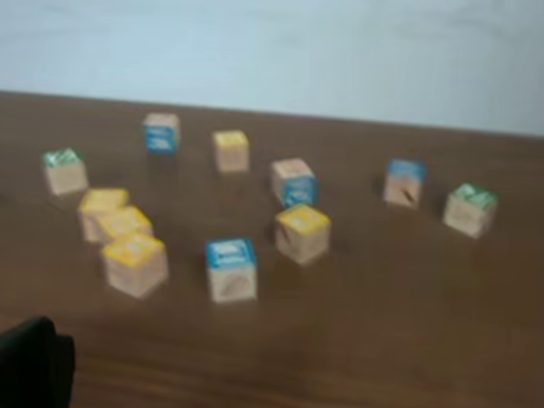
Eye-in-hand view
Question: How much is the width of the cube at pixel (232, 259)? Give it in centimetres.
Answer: around 3.2 centimeters

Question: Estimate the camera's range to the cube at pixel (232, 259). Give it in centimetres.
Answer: around 32.6 centimeters

